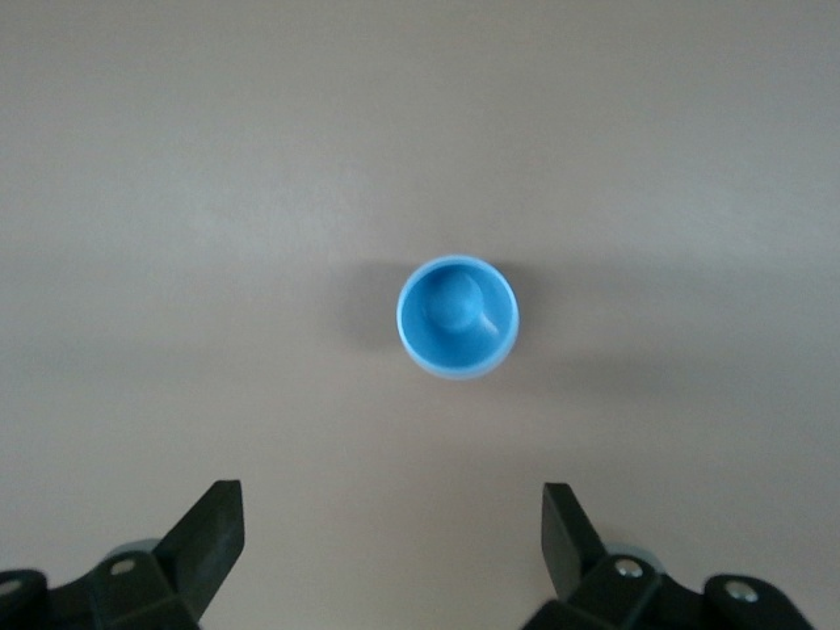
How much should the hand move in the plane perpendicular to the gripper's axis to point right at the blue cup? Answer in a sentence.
For the TCP to aim directly at the blue cup, the required in-plane correction is 1.5 inches right and 1.9 inches up.
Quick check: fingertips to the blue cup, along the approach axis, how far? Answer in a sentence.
For the fingertips to be even with the blue cup, the arm must advance 11.3 inches.
